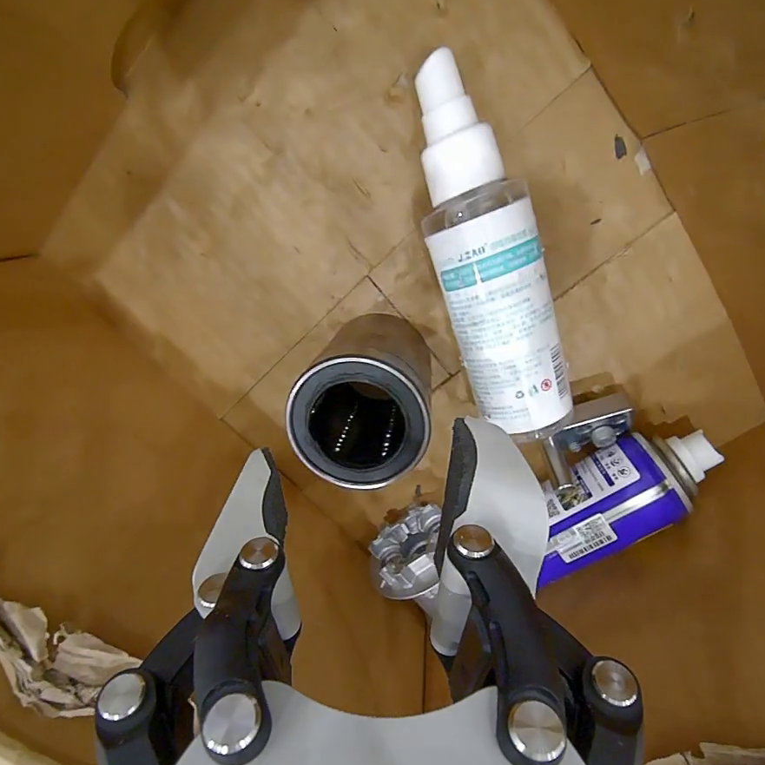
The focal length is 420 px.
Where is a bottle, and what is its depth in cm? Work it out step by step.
Location: (479, 230)
Endpoints: (435, 50), (532, 440)
Span in pixels = sqrt((532 - 435)**2 + (440 - 50)**2) = 402 px
Real span ~ 14.1 cm
Depth = focal length * real span / span in pixels = 420 * 14.1 / 402 = 14.7 cm
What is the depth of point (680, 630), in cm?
15.8
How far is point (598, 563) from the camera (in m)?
0.21
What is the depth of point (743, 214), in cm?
12.2
